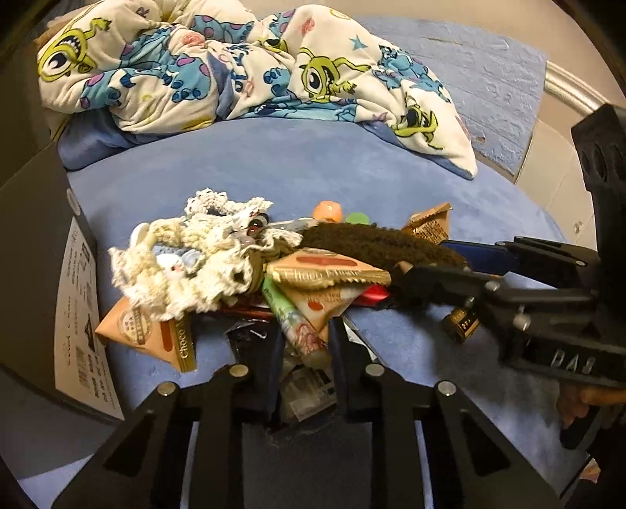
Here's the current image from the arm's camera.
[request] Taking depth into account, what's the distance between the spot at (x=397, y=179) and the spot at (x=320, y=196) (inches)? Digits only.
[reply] 4.4
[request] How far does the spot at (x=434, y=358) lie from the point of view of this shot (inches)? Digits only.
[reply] 4.7
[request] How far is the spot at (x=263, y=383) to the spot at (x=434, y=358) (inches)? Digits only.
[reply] 4.1
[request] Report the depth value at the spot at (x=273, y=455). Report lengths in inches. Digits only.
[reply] 3.4
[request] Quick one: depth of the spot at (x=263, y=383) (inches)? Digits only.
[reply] 2.9
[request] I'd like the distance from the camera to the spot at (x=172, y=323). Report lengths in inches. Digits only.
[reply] 4.2
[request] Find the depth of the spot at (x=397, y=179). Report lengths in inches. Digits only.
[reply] 10.6
